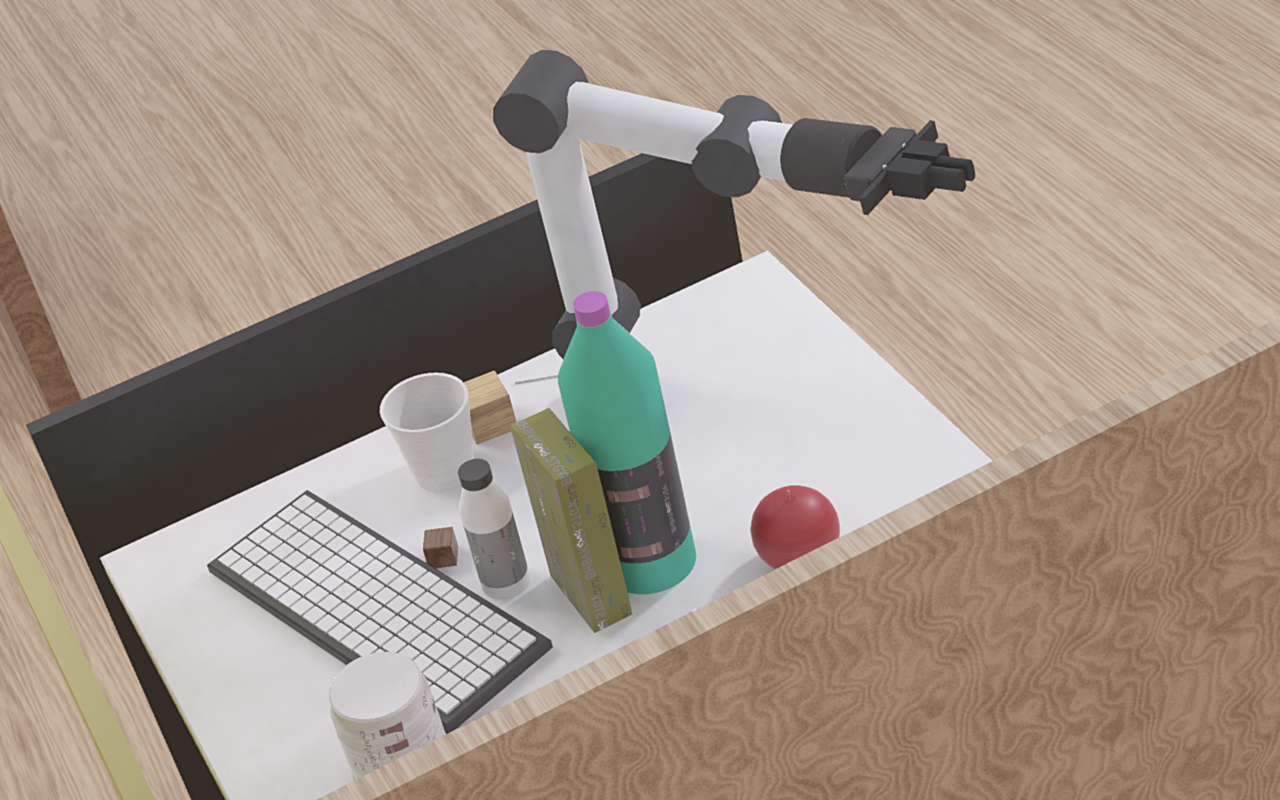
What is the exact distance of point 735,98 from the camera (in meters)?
2.234

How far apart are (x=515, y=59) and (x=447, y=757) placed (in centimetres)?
290.5

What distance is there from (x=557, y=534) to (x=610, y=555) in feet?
0.168

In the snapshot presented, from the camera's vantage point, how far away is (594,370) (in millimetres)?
2061

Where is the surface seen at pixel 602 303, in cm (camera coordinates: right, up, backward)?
(-3.2, 8.2, -204.5)

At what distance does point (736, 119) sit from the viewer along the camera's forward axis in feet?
7.236

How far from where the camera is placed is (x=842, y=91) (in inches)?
154.89

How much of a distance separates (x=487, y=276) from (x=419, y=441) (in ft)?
0.961

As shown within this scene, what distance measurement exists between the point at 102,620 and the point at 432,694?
1.241 metres

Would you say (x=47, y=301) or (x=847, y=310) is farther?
(x=47, y=301)

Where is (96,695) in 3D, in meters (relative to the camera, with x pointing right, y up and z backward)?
(-0.416, -0.226, -1.834)

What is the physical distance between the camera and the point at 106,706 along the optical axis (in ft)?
5.982

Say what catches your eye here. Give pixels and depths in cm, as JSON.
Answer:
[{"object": "bottle", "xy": [491, 532], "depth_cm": 218.6}, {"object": "cup", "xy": [431, 428], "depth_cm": 230.6}]

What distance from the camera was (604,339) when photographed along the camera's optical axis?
205.5cm

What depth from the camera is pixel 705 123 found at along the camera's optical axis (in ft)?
7.229

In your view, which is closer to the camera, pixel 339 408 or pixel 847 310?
pixel 339 408

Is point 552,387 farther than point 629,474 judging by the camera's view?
Yes

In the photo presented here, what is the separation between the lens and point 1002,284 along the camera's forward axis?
3477 mm
